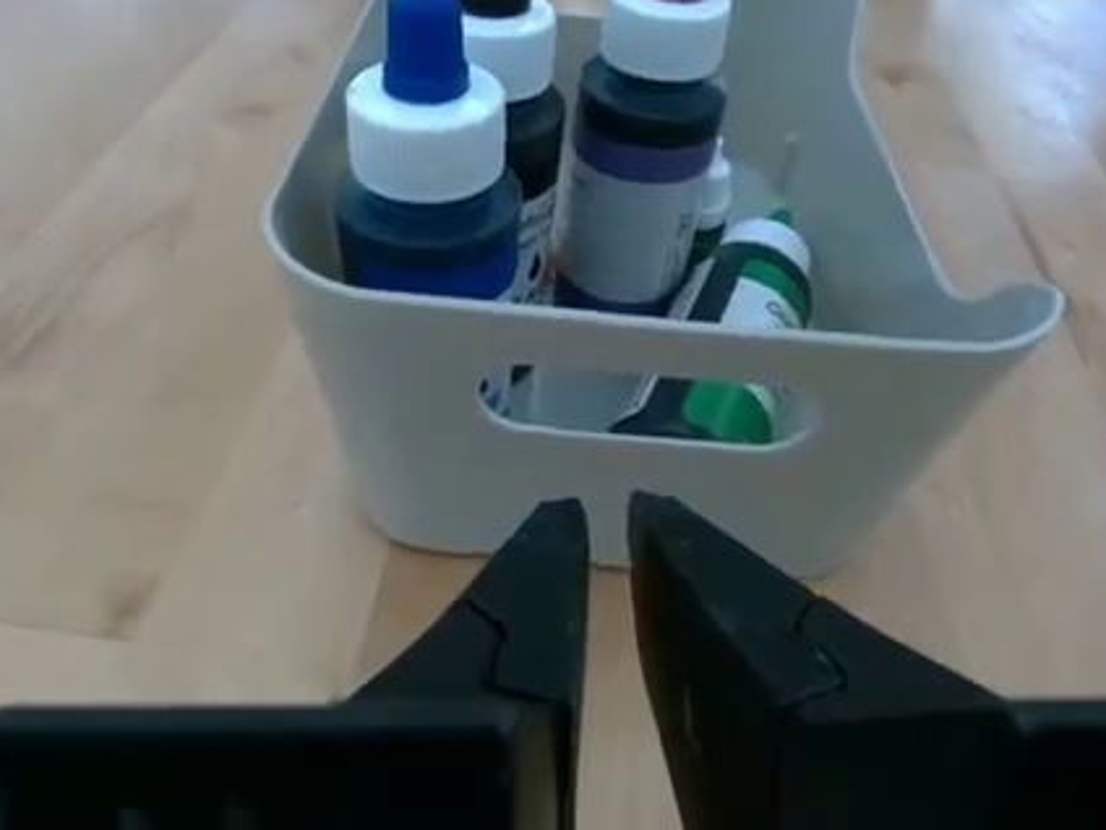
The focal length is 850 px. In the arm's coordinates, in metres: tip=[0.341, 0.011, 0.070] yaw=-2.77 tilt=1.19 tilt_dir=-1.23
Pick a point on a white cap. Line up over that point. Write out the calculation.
White cap: at (661, 35)
Where the gripper would land: (544, 769)
Offset right in the image ≈ 0.017 m
Offset up in the image ≈ 0.109 m
Image right, in the arm's axes = (cos(yaw), sin(yaw)) = (cos(-2.77), sin(-2.77)) = (-0.932, -0.363)
Image up, in the arm's axes = (-sin(yaw), cos(yaw)) = (0.363, -0.932)
Move = offset right * image right + offset up * image up = 0.017 * (-0.932, -0.363) + 0.109 * (0.363, -0.932) = (0.024, -0.108) m
Target = tip + move = (0.341, 0.011) + (0.024, -0.108) = (0.365, -0.097) m
Distance to move = sqrt(0.024^2 + (-0.108)^2) = 0.111 m
Lined up already (within 0.02 m)? 0.111 >= 0.02, so no
